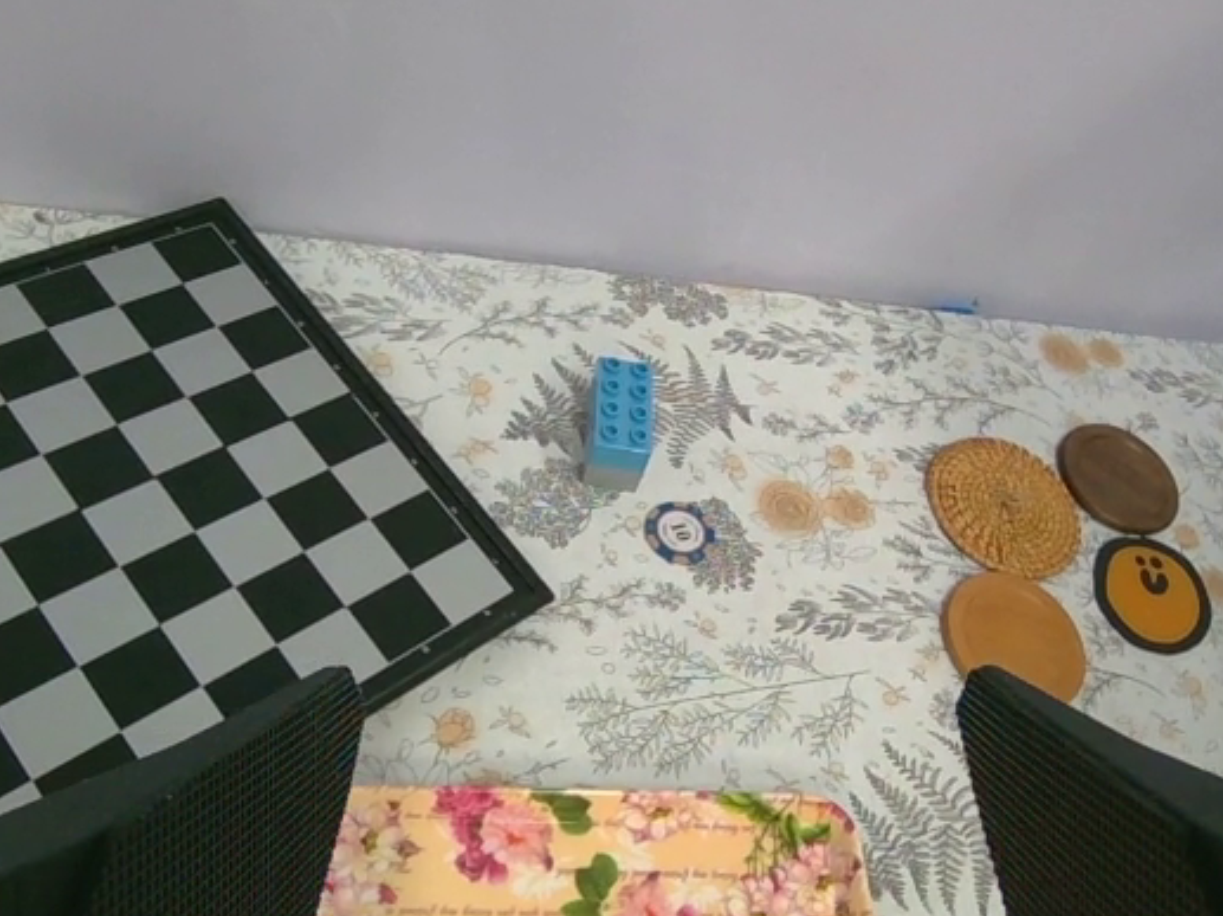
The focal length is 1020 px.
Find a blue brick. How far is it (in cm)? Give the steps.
Location: (620, 379)
Endpoints: (615, 482), (627, 359)
Size in the image = √((627 − 615)² + (482 − 359)²) = 124 px
Actual size ≈ 7.1 cm
Depth = focal length × actual size ÷ size in the image = 1020 × 7.1 ÷ 124 = 58.4 cm
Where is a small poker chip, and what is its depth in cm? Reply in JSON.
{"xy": [677, 529], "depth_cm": 57.3}
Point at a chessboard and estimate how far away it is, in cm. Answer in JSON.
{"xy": [72, 505], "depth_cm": 46.3}
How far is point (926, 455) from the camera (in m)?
0.657
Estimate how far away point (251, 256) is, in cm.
56.9
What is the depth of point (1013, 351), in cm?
73.7
